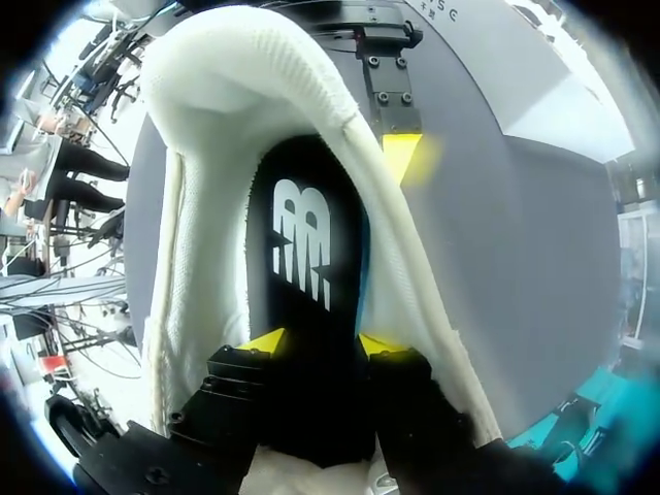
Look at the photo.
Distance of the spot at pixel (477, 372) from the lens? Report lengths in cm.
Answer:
Estimated at 11 centimetres.
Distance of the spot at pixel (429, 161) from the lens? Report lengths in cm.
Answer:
Estimated at 12 centimetres.
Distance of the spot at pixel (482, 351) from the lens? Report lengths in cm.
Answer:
Estimated at 11 centimetres.
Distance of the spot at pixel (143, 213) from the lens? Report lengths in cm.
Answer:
Estimated at 16 centimetres.
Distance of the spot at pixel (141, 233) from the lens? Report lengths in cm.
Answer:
Estimated at 16 centimetres.
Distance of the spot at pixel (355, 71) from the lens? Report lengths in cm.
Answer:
Estimated at 13 centimetres.
